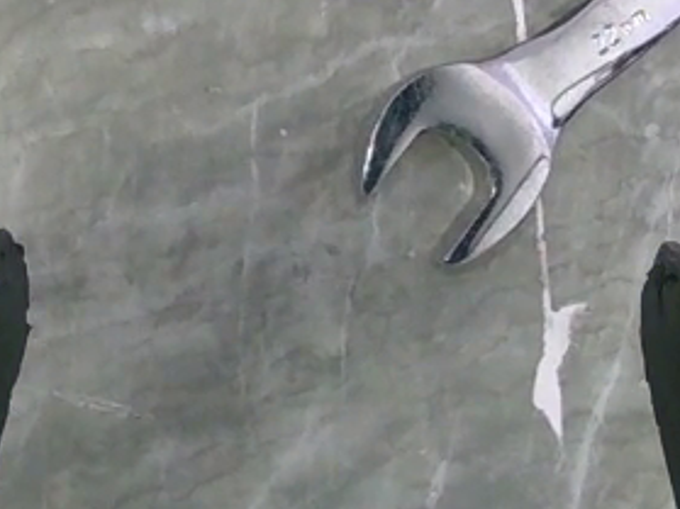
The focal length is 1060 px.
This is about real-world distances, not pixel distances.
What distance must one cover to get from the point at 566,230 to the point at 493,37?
0.163 feet

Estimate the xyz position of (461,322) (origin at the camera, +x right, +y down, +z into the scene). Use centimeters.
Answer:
(2.9, 1.5, 24.7)

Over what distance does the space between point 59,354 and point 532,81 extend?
12.0 cm

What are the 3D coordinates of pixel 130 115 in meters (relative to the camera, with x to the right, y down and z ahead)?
(-0.044, -0.030, 0.223)

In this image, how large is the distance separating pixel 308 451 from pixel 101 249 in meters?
0.064

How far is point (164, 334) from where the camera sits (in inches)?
9.01

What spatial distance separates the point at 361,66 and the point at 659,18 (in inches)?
2.98

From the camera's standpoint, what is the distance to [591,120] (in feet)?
0.828

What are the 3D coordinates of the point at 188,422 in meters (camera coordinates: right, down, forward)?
(-0.032, 0.035, 0.232)

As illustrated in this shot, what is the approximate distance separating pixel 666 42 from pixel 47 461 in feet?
0.570

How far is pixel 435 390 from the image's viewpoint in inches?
9.72

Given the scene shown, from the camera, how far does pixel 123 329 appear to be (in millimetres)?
226

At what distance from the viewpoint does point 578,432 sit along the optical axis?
0.259 metres

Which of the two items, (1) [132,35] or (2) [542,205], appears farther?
(2) [542,205]

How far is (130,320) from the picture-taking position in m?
0.227

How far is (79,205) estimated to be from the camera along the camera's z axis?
8.72 inches

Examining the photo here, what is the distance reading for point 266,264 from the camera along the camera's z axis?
0.767 feet

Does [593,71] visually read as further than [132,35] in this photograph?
Yes

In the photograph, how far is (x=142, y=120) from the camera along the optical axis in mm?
223
